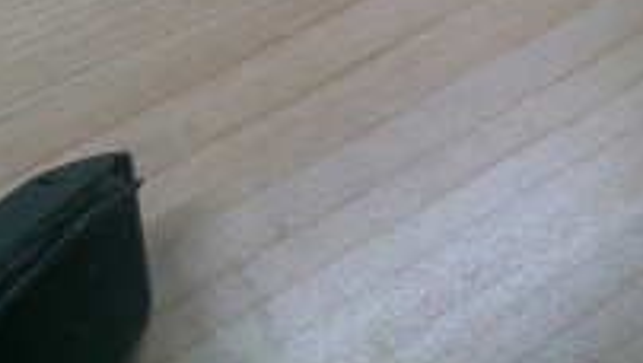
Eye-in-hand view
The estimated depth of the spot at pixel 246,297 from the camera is 101 mm.
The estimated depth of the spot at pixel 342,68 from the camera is 113 mm.
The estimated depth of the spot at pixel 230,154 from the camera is 110 mm.
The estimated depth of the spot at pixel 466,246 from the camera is 99 mm.
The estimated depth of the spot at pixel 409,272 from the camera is 99 mm.
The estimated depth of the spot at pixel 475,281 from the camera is 97 mm.
